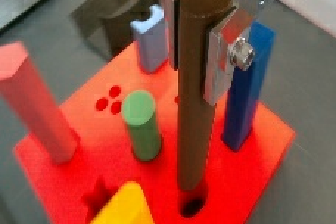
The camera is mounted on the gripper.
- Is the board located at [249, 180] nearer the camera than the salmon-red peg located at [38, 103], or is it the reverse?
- the salmon-red peg
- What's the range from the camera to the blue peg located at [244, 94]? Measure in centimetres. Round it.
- roughly 20 cm
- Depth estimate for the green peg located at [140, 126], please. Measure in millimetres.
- roughly 211 mm
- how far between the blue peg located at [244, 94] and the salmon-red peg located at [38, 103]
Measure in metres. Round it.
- roughly 0.18 m
